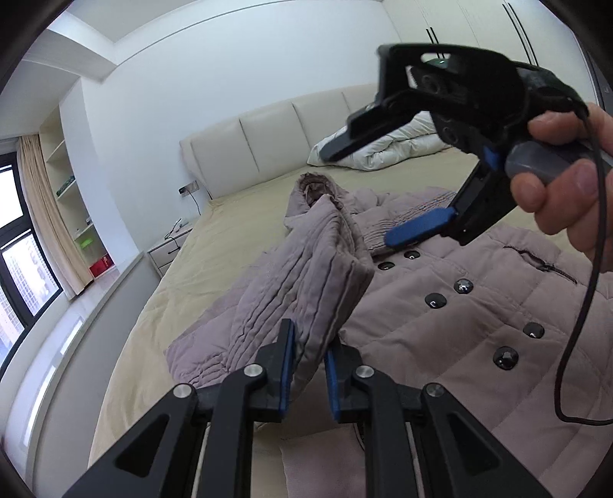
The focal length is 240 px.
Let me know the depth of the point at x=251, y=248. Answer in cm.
65
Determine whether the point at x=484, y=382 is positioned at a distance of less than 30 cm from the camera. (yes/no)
Yes
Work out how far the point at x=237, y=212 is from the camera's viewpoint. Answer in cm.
118
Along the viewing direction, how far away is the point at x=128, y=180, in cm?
170
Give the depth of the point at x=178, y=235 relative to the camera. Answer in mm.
1713
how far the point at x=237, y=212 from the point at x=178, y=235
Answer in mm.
871
